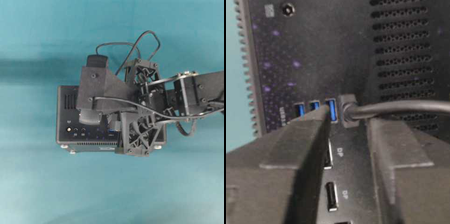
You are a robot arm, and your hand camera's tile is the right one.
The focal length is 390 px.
pixel (x=396, y=23) camera depth - 20.7 cm.
pixel (x=365, y=1) depth from viewpoint - 20.3 cm.
depth to pixel (x=355, y=45) - 20.6 cm.
measured depth of pixel (x=266, y=106) - 21.0 cm.
pixel (x=446, y=43) camera depth - 20.6 cm.
point-to-point distance pixel (x=381, y=30)–pixel (x=326, y=66) - 3.5 cm.
distance camera to pixel (x=326, y=66) - 20.7 cm.
depth to pixel (x=381, y=30) - 20.5 cm.
